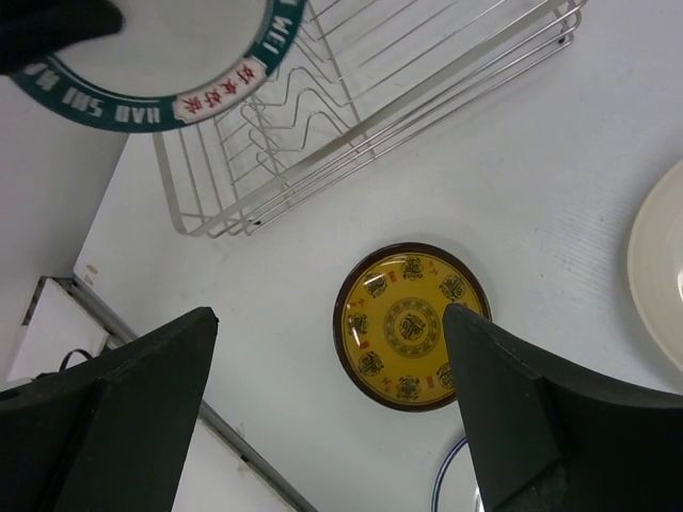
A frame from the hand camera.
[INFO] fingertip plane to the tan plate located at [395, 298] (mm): 147
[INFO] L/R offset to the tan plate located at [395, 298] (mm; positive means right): +55
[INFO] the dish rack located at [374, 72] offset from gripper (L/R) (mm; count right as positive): +39
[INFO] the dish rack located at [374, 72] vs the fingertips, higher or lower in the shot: higher
